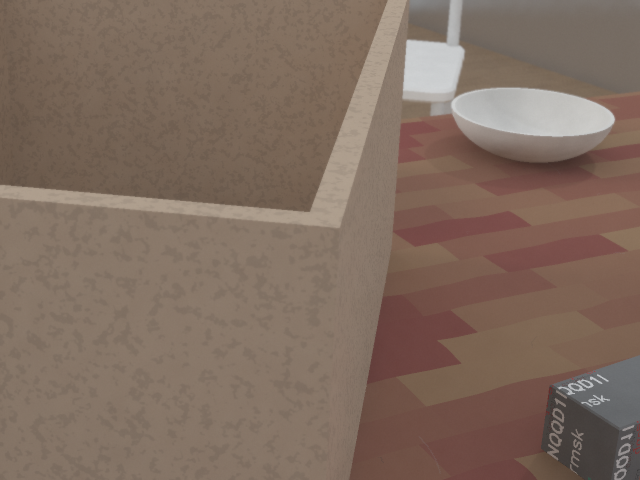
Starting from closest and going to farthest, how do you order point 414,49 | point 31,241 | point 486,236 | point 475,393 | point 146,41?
point 31,241 → point 475,393 → point 146,41 → point 486,236 → point 414,49

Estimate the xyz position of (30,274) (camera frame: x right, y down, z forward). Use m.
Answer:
(-0.093, 0.011, 0.383)

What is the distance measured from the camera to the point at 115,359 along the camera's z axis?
0.39 metres

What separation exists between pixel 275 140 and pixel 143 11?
0.11 meters

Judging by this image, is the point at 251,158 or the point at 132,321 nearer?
the point at 132,321

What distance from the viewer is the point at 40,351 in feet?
1.29

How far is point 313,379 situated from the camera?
1.261ft

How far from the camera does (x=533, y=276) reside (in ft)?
2.46

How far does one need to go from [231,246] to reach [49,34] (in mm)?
416

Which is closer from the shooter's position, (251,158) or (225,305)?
(225,305)

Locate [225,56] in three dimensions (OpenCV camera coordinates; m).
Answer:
(-0.058, -0.113, 0.730)

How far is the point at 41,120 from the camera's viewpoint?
0.76 meters

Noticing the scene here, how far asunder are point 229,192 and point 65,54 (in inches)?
5.27

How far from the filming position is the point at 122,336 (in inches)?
15.24

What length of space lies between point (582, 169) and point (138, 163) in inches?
14.55

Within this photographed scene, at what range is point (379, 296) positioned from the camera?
66.9 cm

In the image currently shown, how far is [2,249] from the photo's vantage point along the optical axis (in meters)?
0.38

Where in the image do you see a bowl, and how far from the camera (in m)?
(531,119), 1.017 m
